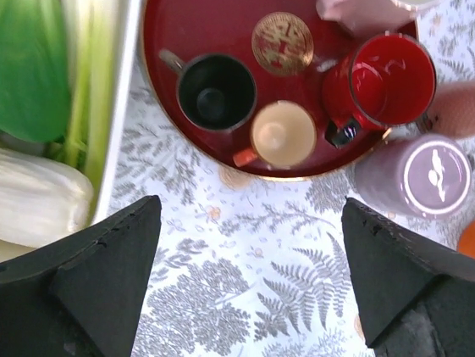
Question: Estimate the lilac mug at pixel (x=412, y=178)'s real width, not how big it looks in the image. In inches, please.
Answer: roughly 2.8in

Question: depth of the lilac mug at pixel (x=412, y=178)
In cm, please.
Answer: 34.0cm from the camera.

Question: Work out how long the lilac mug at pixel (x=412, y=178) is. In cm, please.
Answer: It's about 11.5cm long.

